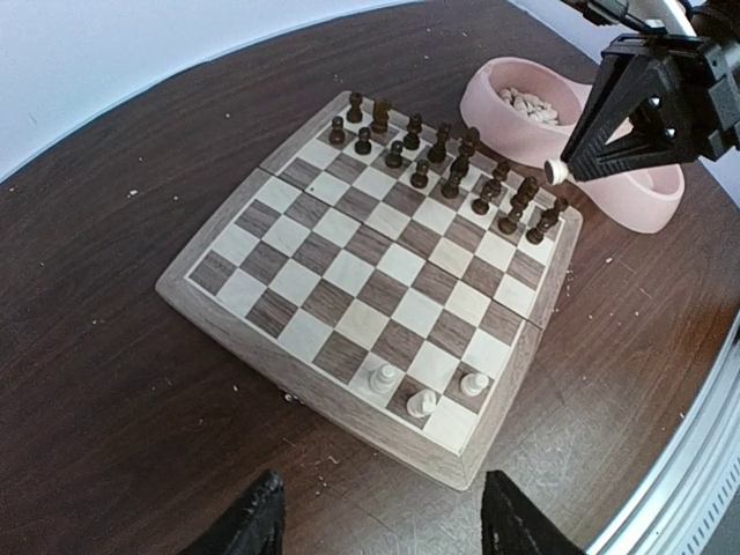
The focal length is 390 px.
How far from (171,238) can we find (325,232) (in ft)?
0.493

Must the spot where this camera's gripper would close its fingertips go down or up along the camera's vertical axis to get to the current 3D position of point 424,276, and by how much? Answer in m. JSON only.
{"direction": "up", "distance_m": 0.063}

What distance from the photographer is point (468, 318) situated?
296 mm

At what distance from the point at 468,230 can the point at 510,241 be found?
3.9 cm

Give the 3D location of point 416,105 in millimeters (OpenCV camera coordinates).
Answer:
(43, -217, 426)

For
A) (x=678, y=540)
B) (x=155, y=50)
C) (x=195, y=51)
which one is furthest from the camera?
(x=195, y=51)

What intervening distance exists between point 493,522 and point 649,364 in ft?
1.125

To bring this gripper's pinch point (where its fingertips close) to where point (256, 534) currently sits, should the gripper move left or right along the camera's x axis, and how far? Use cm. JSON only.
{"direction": "left", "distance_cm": 2.8}

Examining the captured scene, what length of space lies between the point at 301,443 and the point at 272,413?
0.032 metres

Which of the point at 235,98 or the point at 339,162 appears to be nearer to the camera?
the point at 339,162

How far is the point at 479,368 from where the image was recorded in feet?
0.922

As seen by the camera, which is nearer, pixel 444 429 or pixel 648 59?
pixel 648 59

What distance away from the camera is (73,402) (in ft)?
0.837

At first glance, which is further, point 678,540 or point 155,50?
point 155,50

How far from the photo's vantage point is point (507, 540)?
71 millimetres

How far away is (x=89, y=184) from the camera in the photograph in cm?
34.4

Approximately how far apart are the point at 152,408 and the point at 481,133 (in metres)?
0.426

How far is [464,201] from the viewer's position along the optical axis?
342mm

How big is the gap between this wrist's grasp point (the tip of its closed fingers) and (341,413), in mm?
172

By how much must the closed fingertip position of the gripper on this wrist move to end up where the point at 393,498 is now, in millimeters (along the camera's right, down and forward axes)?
(9, 102, 167)

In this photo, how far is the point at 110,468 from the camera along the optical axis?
0.240 m

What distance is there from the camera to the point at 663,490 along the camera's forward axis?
270 millimetres

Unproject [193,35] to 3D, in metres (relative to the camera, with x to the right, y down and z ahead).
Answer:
(-0.256, -0.349, 0.415)

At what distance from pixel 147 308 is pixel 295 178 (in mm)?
175

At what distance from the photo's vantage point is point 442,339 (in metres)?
0.288

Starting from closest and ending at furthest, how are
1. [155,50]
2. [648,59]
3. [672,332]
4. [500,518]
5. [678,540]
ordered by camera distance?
[500,518] < [648,59] < [678,540] < [672,332] < [155,50]

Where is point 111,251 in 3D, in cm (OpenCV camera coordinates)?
(-26.0, -3.7, 31.5)
